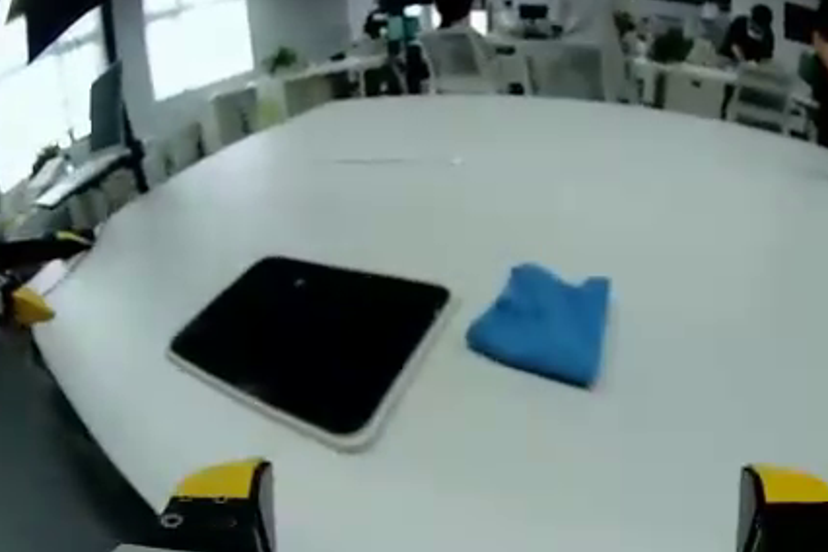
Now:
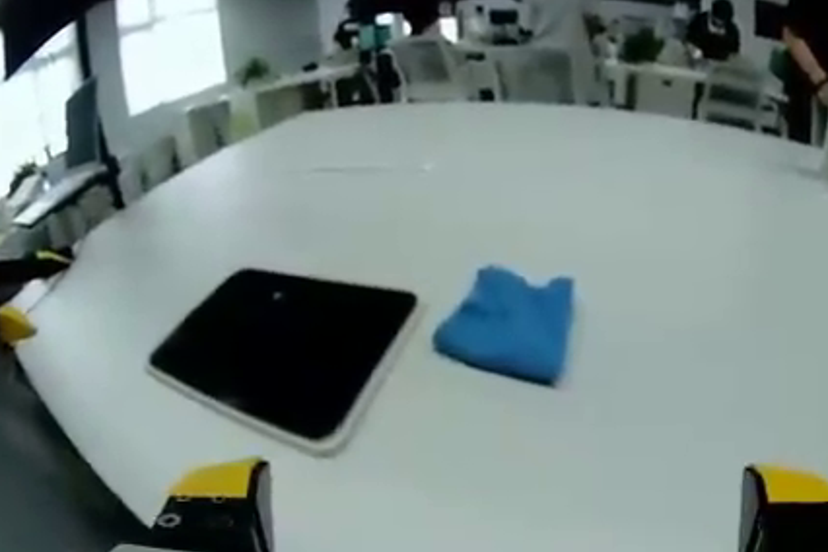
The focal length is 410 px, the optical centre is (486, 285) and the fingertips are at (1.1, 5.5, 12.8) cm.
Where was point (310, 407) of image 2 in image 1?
[338, 401]
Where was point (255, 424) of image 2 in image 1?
[280, 417]
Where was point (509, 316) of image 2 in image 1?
[544, 315]
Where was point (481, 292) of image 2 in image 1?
[515, 289]
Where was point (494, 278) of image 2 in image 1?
[529, 277]
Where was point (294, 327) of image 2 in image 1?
[320, 318]
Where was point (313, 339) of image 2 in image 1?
[341, 330]
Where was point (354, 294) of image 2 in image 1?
[384, 286]
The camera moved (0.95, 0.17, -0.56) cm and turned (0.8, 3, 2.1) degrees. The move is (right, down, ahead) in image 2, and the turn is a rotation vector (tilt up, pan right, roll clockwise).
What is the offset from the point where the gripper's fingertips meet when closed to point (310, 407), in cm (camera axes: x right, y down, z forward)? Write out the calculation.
Match in image 1: (338, 401)
Lens distortion: too large to triangulate
Depth by eye ≈ 24.4 cm
Right of the camera ≈ -11.6 cm
Down from the camera ≈ 8.0 cm
From the fingertips = (right, down, depth) - fingertips = (-11.6, 8.0, 24.4) - (1.1, 5.5, 12.8) = (-12.7, 2.5, 11.6) cm
Between the fingers? no
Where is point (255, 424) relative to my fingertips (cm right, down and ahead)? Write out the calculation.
Match in image 1: (280, 417)
Lens distortion: too large to triangulate
Depth by eye ≈ 23.2 cm
Right of the camera ≈ -15.5 cm
Down from the camera ≈ 9.4 cm
From the fingertips = (right, down, depth) - fingertips = (-15.5, 9.4, 23.2) - (1.1, 5.5, 12.8) = (-16.6, 3.9, 10.4) cm
Between the fingers? no
